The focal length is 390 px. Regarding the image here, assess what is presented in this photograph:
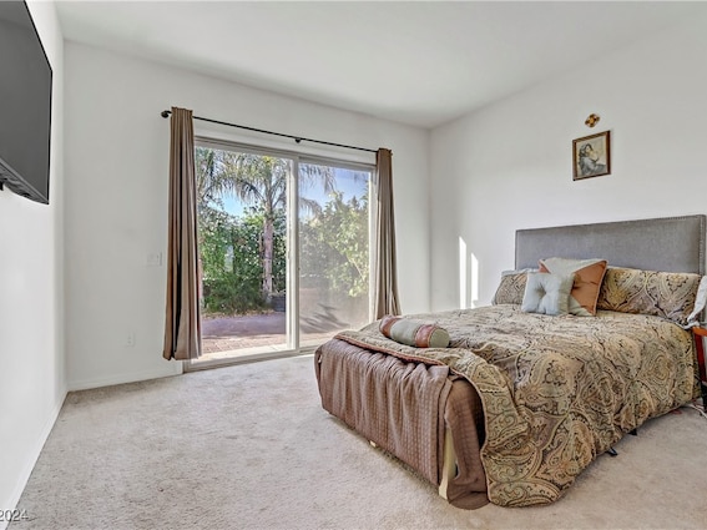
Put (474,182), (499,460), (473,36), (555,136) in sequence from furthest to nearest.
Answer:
(474,182)
(555,136)
(473,36)
(499,460)

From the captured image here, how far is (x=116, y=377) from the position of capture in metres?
3.19

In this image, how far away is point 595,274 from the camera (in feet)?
9.43

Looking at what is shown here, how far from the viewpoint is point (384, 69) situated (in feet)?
11.3

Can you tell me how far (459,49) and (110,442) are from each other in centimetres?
359

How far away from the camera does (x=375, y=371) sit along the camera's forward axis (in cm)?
201

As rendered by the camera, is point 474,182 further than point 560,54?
Yes

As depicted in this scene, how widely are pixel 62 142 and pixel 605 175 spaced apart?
4323 millimetres

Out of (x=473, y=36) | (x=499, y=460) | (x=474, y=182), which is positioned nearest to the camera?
(x=499, y=460)

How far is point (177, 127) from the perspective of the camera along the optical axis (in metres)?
3.31

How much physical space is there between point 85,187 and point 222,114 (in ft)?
4.32

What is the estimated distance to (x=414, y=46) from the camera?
121 inches

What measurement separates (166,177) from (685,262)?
409 centimetres

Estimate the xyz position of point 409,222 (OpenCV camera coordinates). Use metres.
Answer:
(0.71, -0.54, 4.94)

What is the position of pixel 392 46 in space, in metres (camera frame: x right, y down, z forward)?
(0.31, -1.72, 3.07)

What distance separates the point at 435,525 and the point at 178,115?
342 cm

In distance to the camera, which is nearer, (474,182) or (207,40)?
(207,40)

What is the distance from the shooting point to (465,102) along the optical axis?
419 cm

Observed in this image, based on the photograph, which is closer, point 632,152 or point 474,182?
point 632,152

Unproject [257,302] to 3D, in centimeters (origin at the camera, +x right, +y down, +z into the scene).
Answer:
(-95, 37, 389)

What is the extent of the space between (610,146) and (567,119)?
0.49m

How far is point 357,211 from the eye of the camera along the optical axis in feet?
15.0

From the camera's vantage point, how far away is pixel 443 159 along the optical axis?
4877 millimetres
